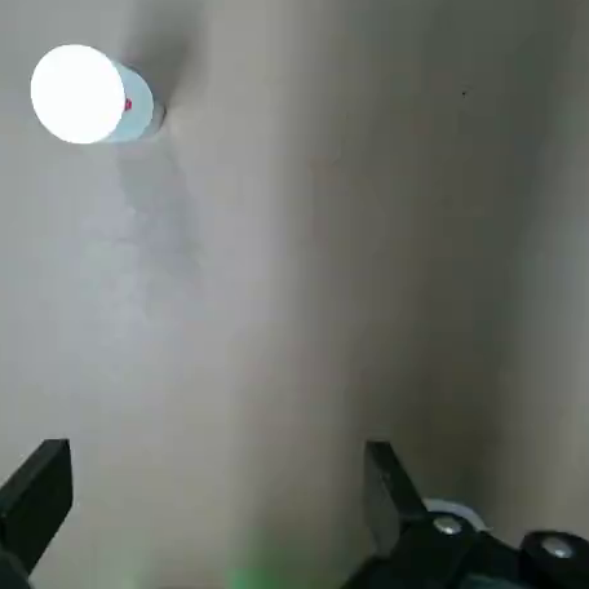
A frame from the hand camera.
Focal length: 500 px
approach-axis distance from the jaw tips to the pot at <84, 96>: 17.6 cm
the pot lateral offset from jaws: left by 9.7 cm
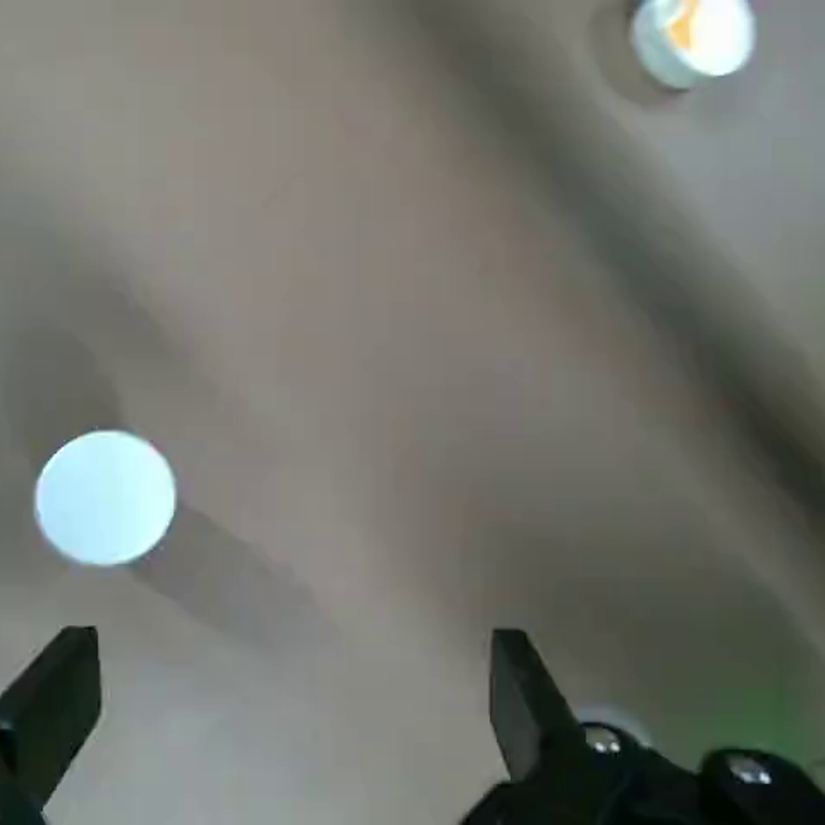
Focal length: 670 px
approach-axis distance from the jaw tips to the oil pot at <105, 501>: 13.5 cm
the oil pot at <105, 501> lateral offset from jaws: left by 9.4 cm
